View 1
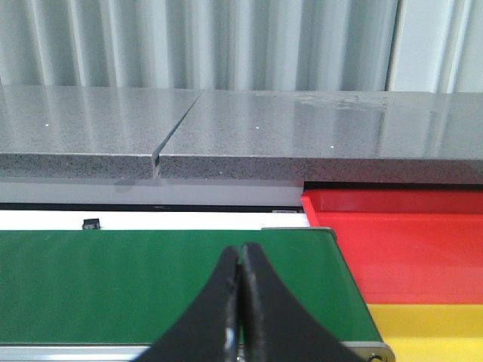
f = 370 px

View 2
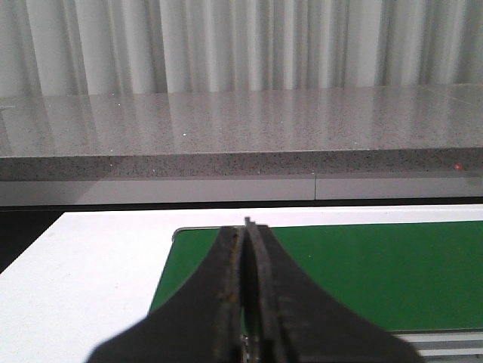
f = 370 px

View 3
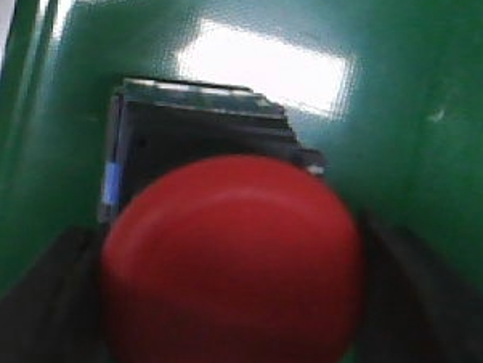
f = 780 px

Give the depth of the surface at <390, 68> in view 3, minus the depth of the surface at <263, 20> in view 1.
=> -0.888 m.
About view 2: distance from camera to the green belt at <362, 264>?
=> 0.336 m.
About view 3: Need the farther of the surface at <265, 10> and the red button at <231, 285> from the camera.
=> The surface at <265, 10>.
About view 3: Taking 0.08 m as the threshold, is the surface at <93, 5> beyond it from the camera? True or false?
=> True.
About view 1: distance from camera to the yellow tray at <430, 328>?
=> 0.345 m.
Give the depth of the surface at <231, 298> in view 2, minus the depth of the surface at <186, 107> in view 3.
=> -0.062 m.
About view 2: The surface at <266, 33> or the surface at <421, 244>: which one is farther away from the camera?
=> The surface at <266, 33>.
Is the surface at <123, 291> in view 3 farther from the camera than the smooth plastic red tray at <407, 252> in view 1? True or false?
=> False.
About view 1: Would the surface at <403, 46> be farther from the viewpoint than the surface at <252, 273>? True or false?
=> True.
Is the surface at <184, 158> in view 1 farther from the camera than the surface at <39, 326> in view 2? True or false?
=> True.
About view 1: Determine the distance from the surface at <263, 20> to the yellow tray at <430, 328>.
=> 0.942 m.
